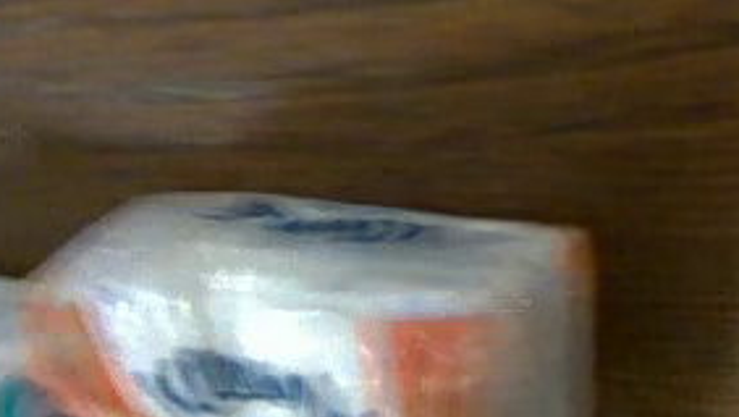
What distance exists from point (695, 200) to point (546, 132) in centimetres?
1.6

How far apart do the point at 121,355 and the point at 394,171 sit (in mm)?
34

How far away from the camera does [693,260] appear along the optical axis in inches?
3.29

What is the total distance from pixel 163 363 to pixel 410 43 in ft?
0.133

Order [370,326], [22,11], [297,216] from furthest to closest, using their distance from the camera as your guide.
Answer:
[22,11], [297,216], [370,326]

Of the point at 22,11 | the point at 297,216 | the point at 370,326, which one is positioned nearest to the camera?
the point at 370,326

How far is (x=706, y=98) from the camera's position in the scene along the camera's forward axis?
0.079 meters

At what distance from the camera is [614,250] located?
0.087 meters

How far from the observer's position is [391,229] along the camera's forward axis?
0.085 meters

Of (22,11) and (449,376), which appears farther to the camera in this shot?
(22,11)

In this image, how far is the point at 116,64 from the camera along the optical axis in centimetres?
10.7

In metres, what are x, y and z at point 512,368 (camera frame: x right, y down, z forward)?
(0.013, 0.014, 0.073)

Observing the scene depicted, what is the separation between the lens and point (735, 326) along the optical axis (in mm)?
84

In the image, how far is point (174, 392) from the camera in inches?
3.21

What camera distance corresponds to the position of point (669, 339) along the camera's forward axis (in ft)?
0.285

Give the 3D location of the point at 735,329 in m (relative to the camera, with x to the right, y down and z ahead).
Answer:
(0.038, 0.012, 0.084)

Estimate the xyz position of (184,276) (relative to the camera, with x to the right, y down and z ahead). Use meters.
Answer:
(-0.017, 0.006, 0.080)

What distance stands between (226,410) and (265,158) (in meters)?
0.034

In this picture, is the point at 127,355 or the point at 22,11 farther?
the point at 22,11

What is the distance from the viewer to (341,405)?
0.073 m
